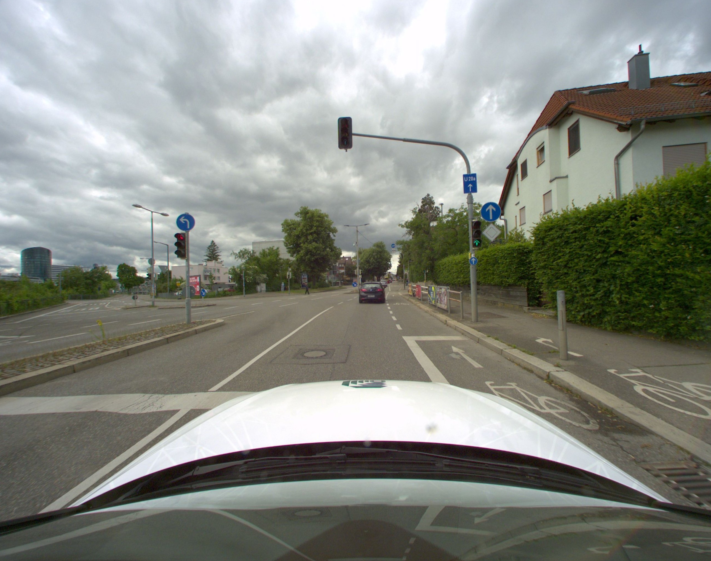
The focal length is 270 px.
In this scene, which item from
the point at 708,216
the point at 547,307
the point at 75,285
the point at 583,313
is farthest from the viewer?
the point at 75,285

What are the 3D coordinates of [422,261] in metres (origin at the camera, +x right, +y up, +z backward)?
(5.60, 1.61, -22.38)

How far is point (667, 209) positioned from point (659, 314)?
1878mm

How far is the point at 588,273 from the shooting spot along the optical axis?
20.8 feet

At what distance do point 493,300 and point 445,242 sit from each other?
1015 centimetres

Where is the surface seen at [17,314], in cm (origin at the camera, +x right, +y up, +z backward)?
(-2746, -272, -2226)

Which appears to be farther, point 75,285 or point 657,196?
point 75,285

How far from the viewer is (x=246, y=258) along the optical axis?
39.9 metres

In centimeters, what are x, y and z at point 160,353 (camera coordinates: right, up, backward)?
(-441, -163, -614)

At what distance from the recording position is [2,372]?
4.35 meters

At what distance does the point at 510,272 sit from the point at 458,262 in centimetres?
569

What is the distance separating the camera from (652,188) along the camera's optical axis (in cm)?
489

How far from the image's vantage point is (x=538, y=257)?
26.2 ft

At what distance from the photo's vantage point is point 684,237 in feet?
14.3

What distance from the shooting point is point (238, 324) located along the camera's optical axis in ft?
33.0

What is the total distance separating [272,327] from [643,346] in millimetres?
9196

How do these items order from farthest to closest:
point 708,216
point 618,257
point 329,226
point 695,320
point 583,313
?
point 329,226 > point 583,313 > point 618,257 > point 695,320 > point 708,216

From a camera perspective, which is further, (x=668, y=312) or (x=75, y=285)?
(x=75, y=285)

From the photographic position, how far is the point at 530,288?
988 cm

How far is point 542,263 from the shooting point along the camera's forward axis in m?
7.72

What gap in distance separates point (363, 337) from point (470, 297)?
1054 cm

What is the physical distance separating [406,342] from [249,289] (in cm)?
3683

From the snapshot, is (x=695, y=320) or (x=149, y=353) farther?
(x=149, y=353)
